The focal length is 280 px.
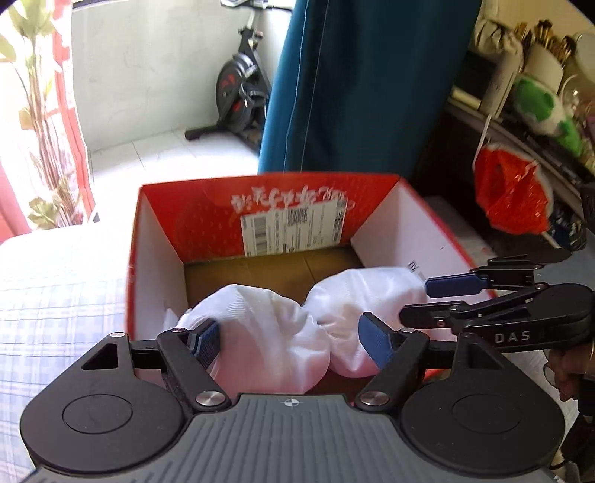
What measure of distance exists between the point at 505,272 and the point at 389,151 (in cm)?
34.0

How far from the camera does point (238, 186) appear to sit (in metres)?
0.271

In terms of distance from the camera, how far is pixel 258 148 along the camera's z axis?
153.3 centimetres

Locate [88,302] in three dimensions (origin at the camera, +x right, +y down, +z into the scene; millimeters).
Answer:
(-250, 64, 270)

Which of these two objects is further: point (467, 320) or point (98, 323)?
point (98, 323)

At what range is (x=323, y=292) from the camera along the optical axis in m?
0.260

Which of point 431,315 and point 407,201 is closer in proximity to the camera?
point 431,315

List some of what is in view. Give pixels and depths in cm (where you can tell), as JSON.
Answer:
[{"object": "teal curtain", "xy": [364, 86], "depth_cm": 35.7}, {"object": "open red cardboard box", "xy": [260, 219], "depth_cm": 31.0}, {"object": "red bag", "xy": [513, 193], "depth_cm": 33.5}, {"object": "exercise bike", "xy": [237, 97]}]

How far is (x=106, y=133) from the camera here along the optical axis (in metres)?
1.393

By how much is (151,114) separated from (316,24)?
1.688m

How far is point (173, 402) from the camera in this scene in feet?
0.182

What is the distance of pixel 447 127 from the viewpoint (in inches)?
21.74

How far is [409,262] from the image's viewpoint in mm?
308

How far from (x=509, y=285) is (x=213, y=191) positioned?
288 mm

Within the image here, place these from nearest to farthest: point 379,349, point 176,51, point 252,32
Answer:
point 379,349, point 252,32, point 176,51

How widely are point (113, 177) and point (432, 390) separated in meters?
1.636

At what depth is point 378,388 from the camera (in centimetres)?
6.3

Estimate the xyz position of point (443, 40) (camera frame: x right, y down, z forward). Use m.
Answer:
(0.227, -0.316, 0.280)
